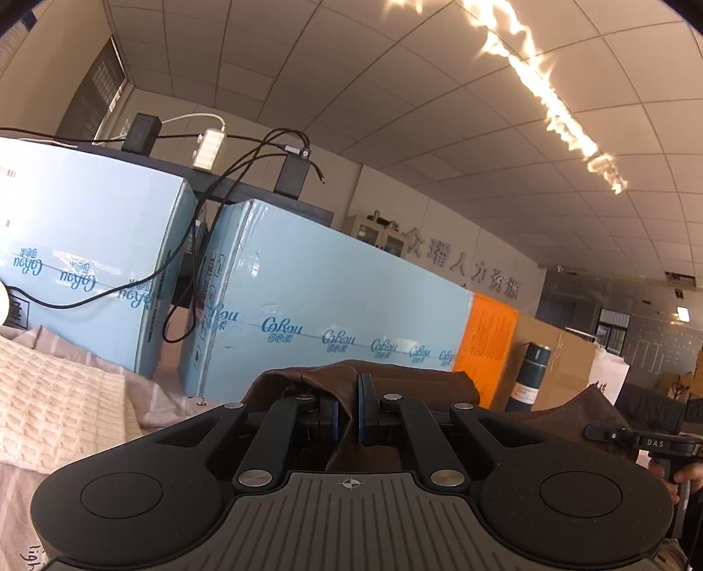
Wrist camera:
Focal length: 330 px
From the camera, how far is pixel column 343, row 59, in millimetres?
2077 millimetres
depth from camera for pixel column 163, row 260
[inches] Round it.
13 inches
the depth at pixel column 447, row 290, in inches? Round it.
22 inches
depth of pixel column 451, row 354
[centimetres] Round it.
62 centimetres
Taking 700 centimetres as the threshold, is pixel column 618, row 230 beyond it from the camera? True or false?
false
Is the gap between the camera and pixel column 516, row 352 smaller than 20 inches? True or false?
false
